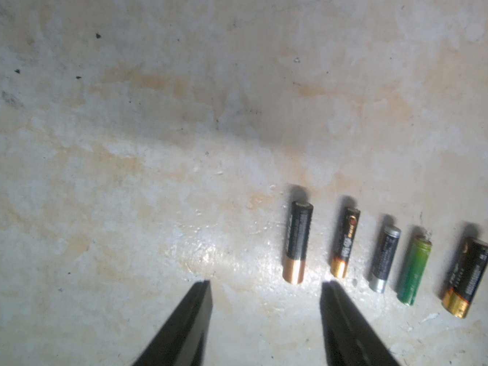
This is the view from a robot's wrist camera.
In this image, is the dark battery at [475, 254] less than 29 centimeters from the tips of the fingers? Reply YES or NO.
YES
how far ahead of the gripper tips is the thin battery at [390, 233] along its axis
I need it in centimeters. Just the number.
5.5
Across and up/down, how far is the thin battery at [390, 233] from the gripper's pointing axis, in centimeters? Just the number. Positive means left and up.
[-7.5, -2.4]
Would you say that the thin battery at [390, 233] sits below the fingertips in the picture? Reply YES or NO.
NO
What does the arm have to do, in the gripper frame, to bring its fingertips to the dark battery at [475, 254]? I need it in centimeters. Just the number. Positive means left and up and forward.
[-12.9, -3.5, 4.9]
